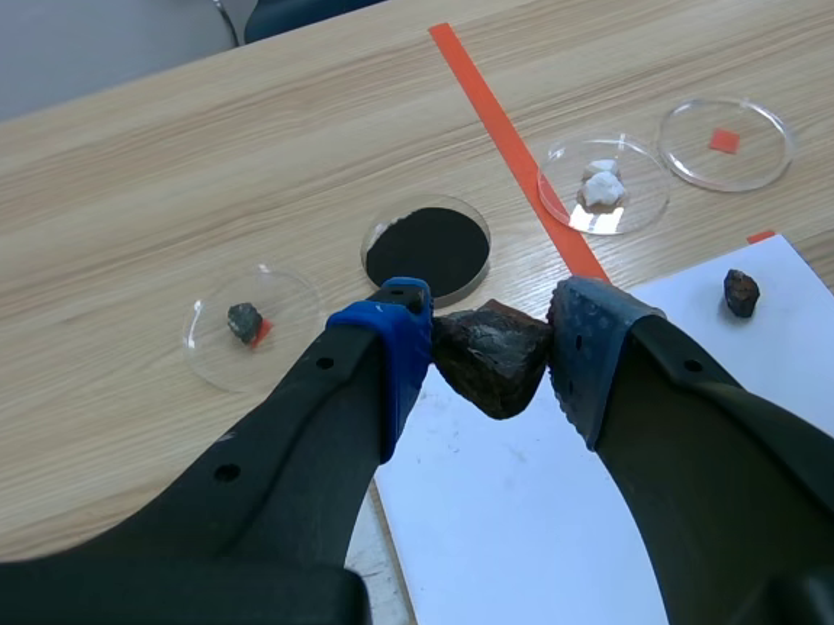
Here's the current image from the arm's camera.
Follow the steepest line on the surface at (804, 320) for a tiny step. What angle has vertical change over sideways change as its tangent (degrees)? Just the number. 0
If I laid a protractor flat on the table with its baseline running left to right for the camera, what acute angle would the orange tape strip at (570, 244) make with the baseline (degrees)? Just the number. 72
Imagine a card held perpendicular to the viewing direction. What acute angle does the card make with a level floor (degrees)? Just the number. 32
